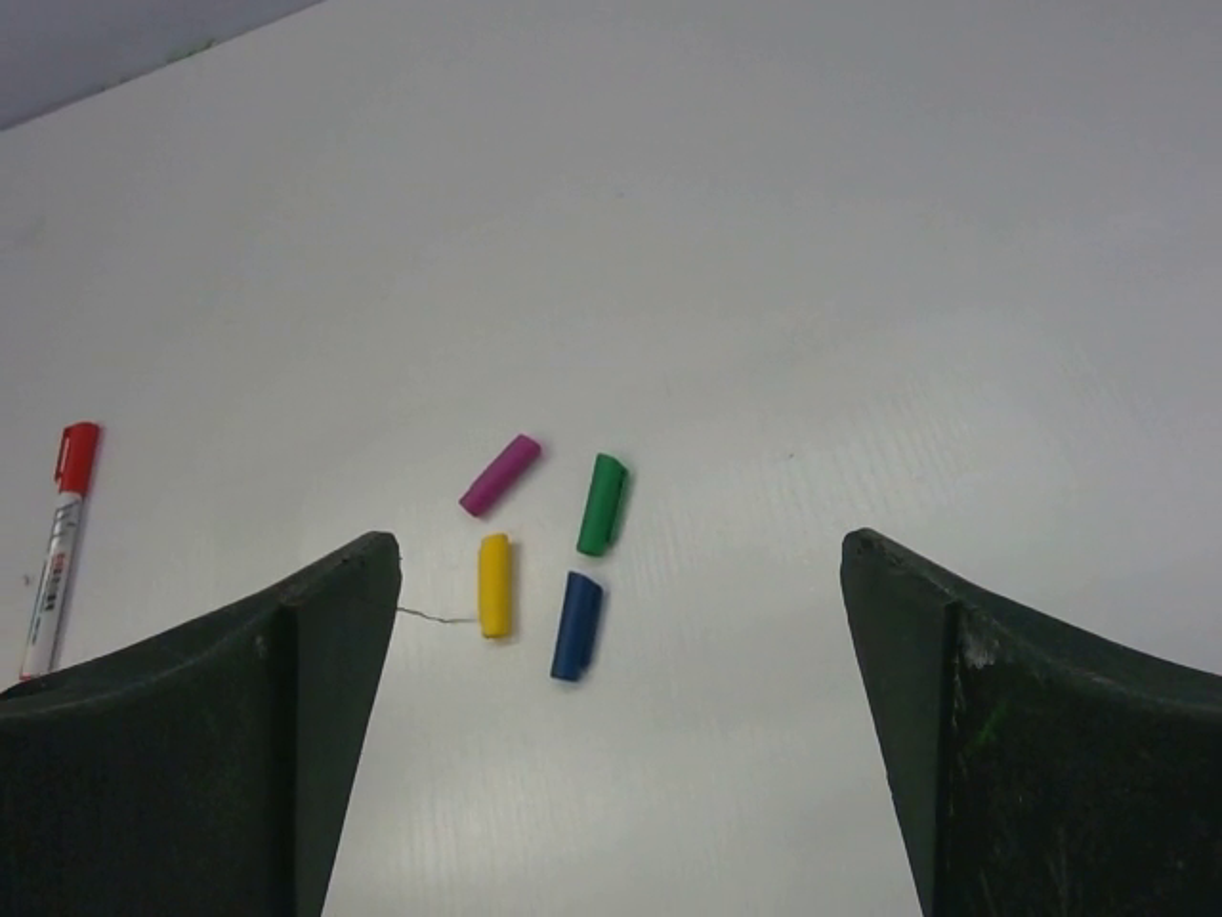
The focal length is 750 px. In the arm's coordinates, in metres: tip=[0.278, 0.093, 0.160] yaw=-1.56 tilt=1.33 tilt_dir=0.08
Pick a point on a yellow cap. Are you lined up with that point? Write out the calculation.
Yellow cap: at (495, 583)
Where the gripper would land if lowered vertically: (732, 667)
Offset right in the image ≈ -0.093 m
Offset up in the image ≈ 0.036 m
Image right, in the arm's axes = (cos(yaw), sin(yaw)) = (cos(-1.56), sin(-1.56)) = (0.011, -1.000)
Image up, in the arm's axes = (-sin(yaw), cos(yaw)) = (1.000, 0.011)
Move = offset right × image right + offset up × image up = -0.093 × (0.011, -1.000) + 0.036 × (1.000, 0.011) = (0.035, 0.093) m
Goal = tip + move = (0.278, 0.093) + (0.035, 0.093) = (0.313, 0.186) m
Length of the move = √(0.035² + 0.093²) = 0.099 m
Lined up (within 0.02 m)? 0.099 ≥ 0.02, so no
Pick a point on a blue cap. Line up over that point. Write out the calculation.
Blue cap: at (575, 623)
Where the gripper would land if lowered vertically: (732, 667)
Offset right in the image ≈ -0.058 m
Offset up in the image ≈ 0.018 m
Image right, in the arm's axes = (cos(yaw), sin(yaw)) = (cos(-1.56), sin(-1.56)) = (0.011, -1.000)
Image up, in the arm's axes = (-sin(yaw), cos(yaw)) = (1.000, 0.011)
Move = offset right × image right + offset up × image up = -0.058 × (0.011, -1.000) + 0.018 × (1.000, 0.011) = (0.017, 0.058) m
Goal = tip + move = (0.278, 0.093) + (0.017, 0.058) = (0.295, 0.151) m
Length of the move = √(0.017² + 0.058²) = 0.060 m
Lined up before moving (within 0.02 m)? 0.060 ≥ 0.02, so no
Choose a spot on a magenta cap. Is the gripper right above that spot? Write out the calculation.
Magenta cap: at (503, 472)
Where the gripper would land if lowered vertically: (732, 667)
Offset right in the image ≈ -0.092 m
Offset up in the image ≈ 0.085 m
Image right, in the arm's axes = (cos(yaw), sin(yaw)) = (cos(-1.56), sin(-1.56)) = (0.011, -1.000)
Image up, in the arm's axes = (-sin(yaw), cos(yaw)) = (1.000, 0.011)
Move = offset right × image right + offset up × image up = -0.092 × (0.011, -1.000) + 0.085 × (1.000, 0.011) = (0.084, 0.093) m
Goal = tip + move = (0.278, 0.093) + (0.084, 0.093) = (0.362, 0.186) m
Length of the move = √(0.084² + 0.093²) = 0.125 m
Lined up (within 0.02 m)? 0.125 ≥ 0.02, so no
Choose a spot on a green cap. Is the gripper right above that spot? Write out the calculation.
Green cap: at (606, 507)
Where the gripper would land if lowered vertically: (732, 667)
Offset right in the image ≈ -0.045 m
Offset up in the image ≈ 0.064 m
Image right, in the arm's axes = (cos(yaw), sin(yaw)) = (cos(-1.56), sin(-1.56)) = (0.011, -1.000)
Image up, in the arm's axes = (-sin(yaw), cos(yaw)) = (1.000, 0.011)
Move = offset right × image right + offset up × image up = -0.045 × (0.011, -1.000) + 0.064 × (1.000, 0.011) = (0.064, 0.046) m
Goal = tip + move = (0.278, 0.093) + (0.064, 0.046) = (0.342, 0.139) m
Length of the move = √(0.064² + 0.046²) = 0.079 m
Lined up (within 0.02 m)? 0.079 ≥ 0.02, so no
